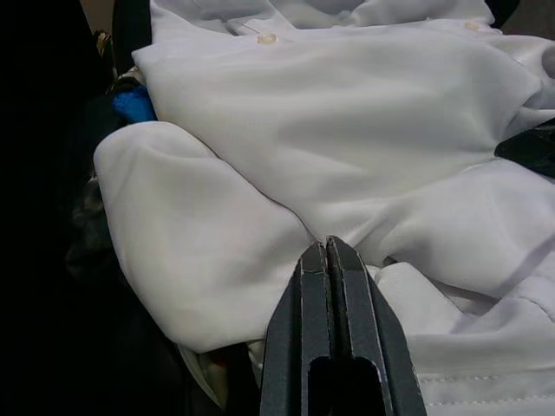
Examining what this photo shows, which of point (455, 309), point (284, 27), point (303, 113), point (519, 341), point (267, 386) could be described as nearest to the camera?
point (267, 386)

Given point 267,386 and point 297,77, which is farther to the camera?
point 297,77

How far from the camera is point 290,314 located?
3.06 inches

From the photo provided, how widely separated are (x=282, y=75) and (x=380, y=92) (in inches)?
1.55

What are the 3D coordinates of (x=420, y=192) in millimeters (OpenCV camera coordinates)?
(53, -6, 137)

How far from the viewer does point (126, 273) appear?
0.106 metres

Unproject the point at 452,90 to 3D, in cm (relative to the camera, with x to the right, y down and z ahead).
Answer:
(6.9, -4.8, 14.5)

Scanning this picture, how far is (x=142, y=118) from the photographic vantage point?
158 mm

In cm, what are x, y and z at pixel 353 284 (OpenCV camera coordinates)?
(1.6, 1.7, 7.9)

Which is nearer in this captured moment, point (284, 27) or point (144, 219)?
point (144, 219)

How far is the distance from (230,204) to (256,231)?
0.51 inches

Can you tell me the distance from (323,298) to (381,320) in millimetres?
13

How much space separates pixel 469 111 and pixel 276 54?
0.085m

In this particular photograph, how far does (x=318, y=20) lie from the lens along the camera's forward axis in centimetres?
25.1

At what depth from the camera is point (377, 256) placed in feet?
0.411

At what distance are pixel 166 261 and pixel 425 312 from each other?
0.076 meters

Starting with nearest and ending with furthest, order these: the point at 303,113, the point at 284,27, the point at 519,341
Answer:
1. the point at 519,341
2. the point at 303,113
3. the point at 284,27

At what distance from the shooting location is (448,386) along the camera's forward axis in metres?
0.081

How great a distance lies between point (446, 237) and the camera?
0.121 metres

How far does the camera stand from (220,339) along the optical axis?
90 millimetres

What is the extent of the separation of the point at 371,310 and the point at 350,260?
16 millimetres

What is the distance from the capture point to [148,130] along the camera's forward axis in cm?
12.4

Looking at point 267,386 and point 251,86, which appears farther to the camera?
point 251,86
